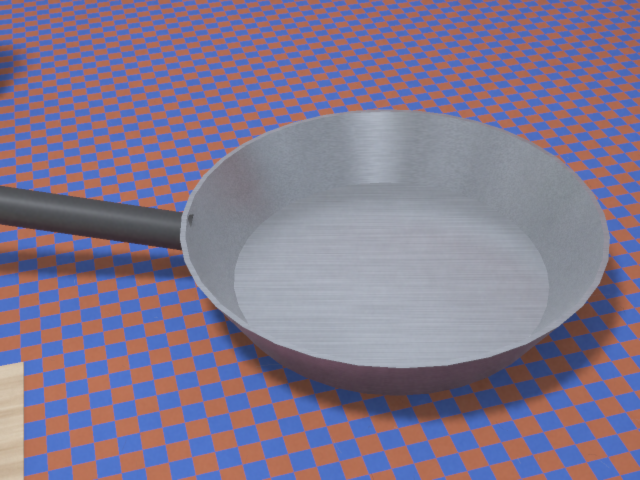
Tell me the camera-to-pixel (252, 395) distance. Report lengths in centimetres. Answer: 47.4 cm
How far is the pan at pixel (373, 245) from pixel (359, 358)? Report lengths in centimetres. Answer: 9.8 cm
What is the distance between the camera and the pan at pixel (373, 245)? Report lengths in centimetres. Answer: 56.4 cm
